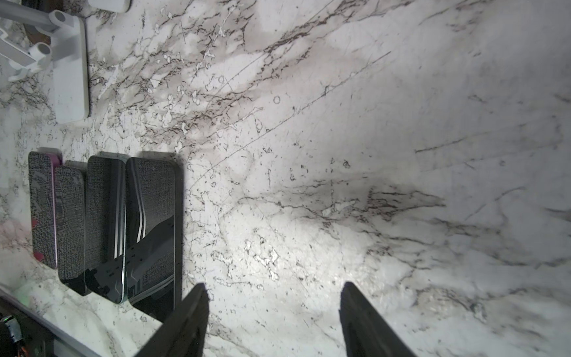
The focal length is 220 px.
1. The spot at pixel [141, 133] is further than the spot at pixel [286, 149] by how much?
6 centimeters, approximately.
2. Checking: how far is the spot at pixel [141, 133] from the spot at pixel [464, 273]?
Roughly 27 centimeters.
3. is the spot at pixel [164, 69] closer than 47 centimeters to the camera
yes
